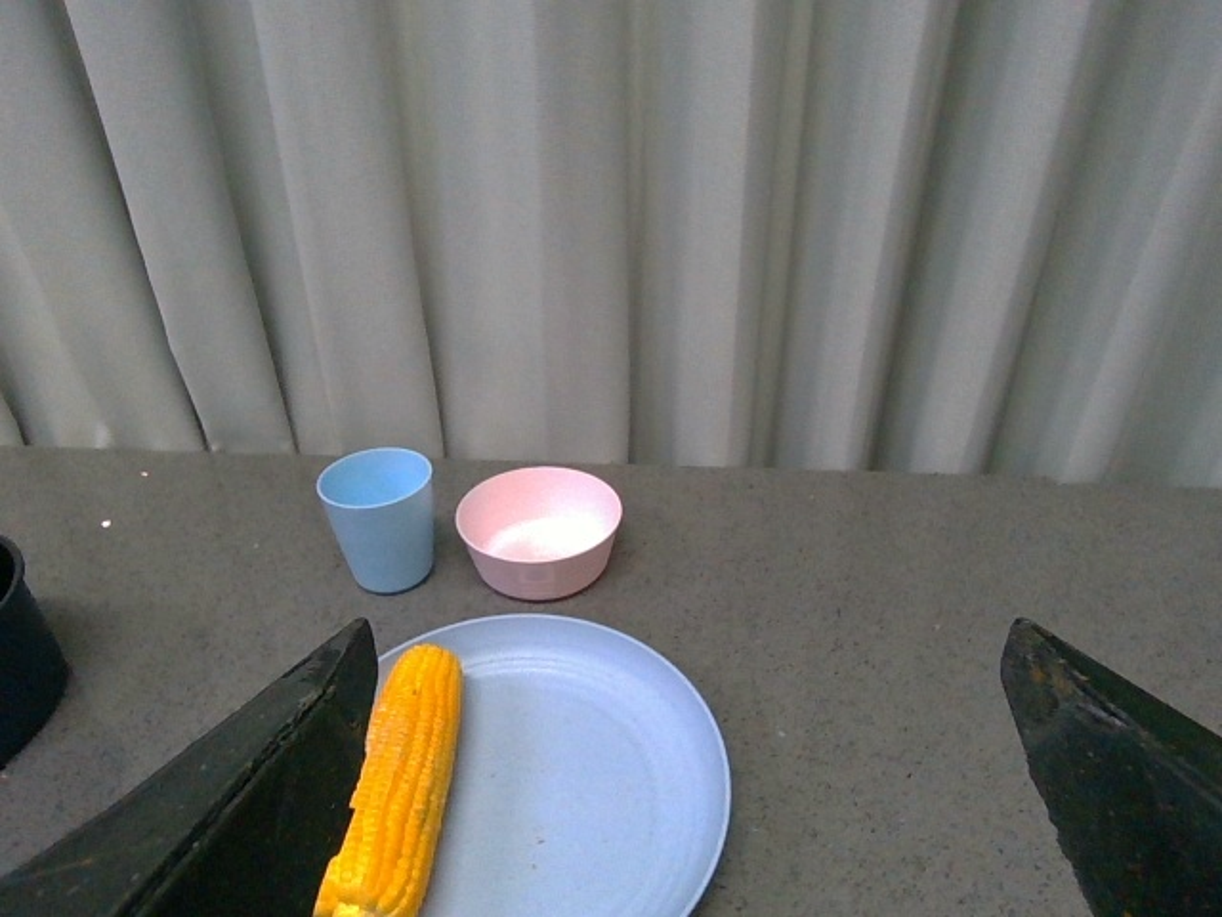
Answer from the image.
Quick check: width of the cup?
[a] 6.7cm
[b] 11.2cm
[c] 4.0cm
-> a
Determine the distance from the bowl at x=539, y=528 to the corn at x=398, y=772.
[a] 26.4cm
[b] 43.3cm
-> a
Which one is closer to the lens, the bowl or the cup, in this image?
[a] the cup
[b] the bowl
-> a
What's the camera's distance to the plate?
[a] 40.7cm
[b] 26.7cm
[c] 62.2cm
-> a
Length of the cup?
[a] 4.7cm
[b] 10.4cm
-> b
